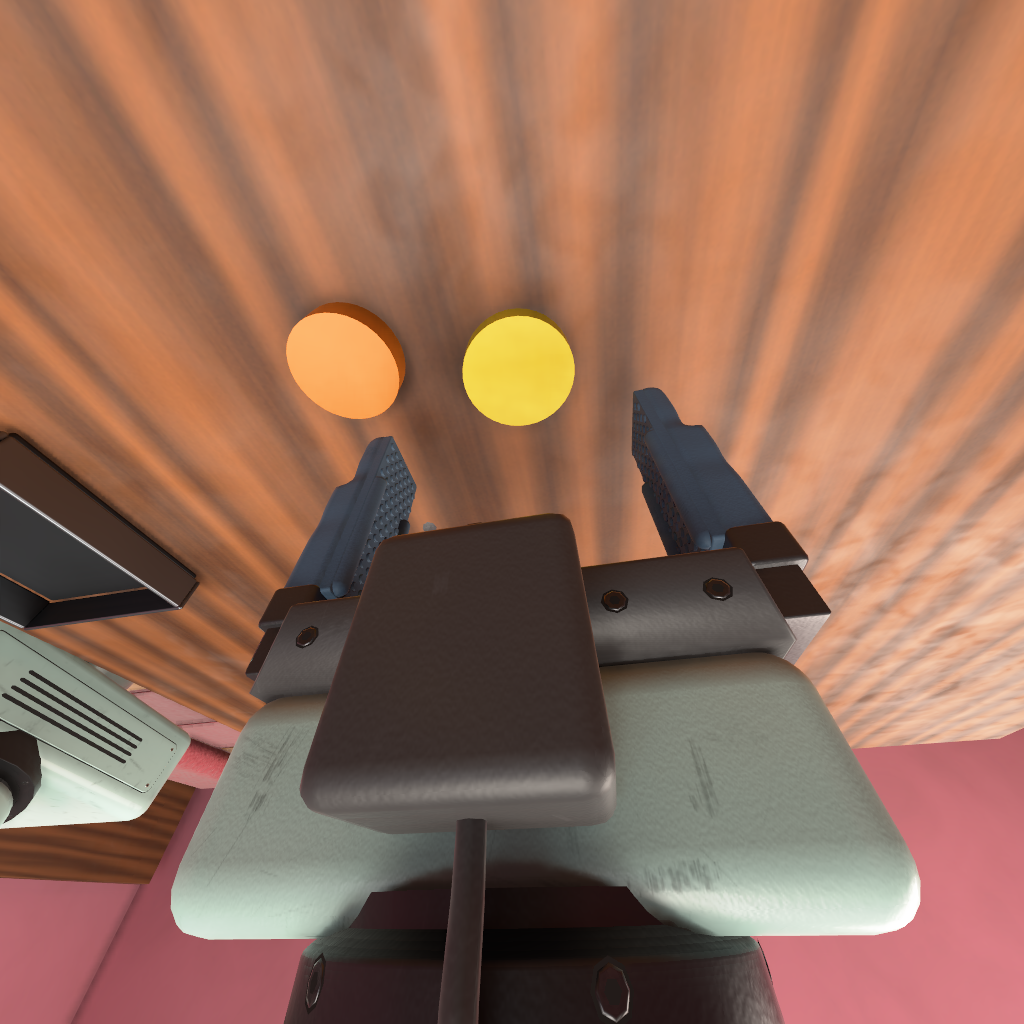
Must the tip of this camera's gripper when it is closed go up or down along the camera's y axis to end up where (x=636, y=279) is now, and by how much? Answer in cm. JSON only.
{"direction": "up", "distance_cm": 6.2}

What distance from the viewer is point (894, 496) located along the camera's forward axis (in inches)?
8.93

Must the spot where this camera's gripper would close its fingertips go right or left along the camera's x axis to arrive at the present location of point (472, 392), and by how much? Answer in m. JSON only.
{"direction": "left", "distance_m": 0.018}

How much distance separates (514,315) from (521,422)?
4.6 centimetres

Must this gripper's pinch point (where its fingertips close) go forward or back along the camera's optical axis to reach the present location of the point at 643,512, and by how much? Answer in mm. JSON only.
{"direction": "forward", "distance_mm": 77}

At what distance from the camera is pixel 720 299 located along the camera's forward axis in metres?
0.151

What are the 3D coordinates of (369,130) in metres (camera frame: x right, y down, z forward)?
(-0.044, -0.119, 0.117)

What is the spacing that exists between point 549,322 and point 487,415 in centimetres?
4.7

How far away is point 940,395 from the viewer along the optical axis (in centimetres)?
18.2

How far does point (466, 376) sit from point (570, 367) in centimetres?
4.4

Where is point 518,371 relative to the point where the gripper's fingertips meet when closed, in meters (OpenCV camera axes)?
(0.002, -0.031, 0.004)

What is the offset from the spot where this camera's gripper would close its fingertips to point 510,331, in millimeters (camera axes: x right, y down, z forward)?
(-2, -43, -7)

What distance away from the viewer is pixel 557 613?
0.145ft

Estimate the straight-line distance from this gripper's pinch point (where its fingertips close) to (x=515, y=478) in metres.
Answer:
0.058

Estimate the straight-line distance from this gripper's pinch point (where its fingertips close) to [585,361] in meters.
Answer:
0.051

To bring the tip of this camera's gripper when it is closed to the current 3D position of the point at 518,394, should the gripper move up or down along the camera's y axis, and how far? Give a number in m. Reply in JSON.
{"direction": "up", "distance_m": 0.024}

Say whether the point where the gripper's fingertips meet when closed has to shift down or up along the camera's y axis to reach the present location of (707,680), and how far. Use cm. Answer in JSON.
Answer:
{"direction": "down", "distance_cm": 5.3}

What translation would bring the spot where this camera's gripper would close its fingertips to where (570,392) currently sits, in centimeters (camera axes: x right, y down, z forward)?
(2.7, -2.8, 2.2)

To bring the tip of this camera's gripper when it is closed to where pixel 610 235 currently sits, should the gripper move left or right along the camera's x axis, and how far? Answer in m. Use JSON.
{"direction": "right", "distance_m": 0.035}

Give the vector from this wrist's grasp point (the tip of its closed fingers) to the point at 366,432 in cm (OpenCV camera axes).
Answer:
(-7.5, -1.2, 3.5)
